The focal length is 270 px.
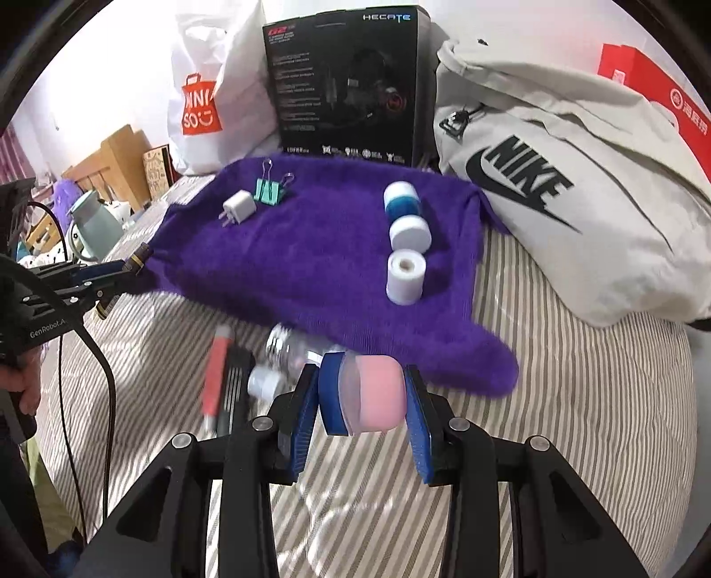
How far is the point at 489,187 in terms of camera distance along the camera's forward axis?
0.237 m

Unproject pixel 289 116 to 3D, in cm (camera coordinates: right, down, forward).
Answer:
(-10.6, -27.5, 32.7)

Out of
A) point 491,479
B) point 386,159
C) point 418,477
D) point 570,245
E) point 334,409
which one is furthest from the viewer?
point 386,159

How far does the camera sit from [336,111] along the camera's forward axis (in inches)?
11.91

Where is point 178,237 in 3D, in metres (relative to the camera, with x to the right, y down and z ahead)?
(-0.218, -0.078, 0.266)

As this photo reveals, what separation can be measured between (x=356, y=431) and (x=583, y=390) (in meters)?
0.195

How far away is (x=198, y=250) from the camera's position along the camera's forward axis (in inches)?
10.65

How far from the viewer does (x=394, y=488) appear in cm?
14.1

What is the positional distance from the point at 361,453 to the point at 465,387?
82 millimetres

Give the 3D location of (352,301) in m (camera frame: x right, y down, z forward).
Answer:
(-0.007, -0.001, 0.219)

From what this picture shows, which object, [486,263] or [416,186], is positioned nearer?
[486,263]

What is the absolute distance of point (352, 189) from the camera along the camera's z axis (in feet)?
0.997

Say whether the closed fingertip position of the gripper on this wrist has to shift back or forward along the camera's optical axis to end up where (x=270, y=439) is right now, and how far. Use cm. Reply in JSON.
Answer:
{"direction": "back", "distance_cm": 5.6}

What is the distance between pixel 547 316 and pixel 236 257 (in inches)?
12.05

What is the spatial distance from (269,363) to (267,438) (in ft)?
0.424

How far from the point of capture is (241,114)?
30.1 centimetres

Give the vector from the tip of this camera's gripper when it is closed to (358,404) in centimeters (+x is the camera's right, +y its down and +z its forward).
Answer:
(-0.2, 0.4, -2.6)

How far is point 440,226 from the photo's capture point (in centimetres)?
26.3

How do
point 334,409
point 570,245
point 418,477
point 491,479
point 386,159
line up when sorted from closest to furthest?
point 491,479 < point 334,409 < point 418,477 < point 570,245 < point 386,159

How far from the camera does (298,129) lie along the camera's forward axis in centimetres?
34.3

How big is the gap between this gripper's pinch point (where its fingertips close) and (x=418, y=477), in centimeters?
8.3

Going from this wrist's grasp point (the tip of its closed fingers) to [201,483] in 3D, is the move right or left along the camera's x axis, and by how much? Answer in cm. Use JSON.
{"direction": "left", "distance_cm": 4.8}

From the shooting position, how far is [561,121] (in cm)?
15.9

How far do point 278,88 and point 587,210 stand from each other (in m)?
0.401

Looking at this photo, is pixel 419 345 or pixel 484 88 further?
pixel 484 88

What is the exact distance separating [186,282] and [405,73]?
0.325 m
